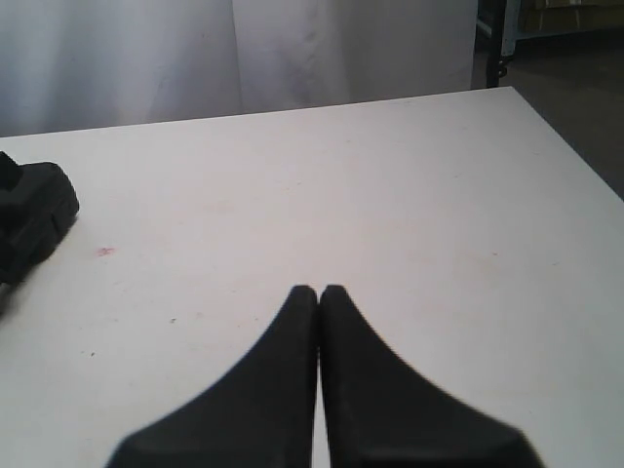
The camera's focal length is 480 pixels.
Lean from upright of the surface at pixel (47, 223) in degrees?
14

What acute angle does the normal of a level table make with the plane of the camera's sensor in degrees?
38

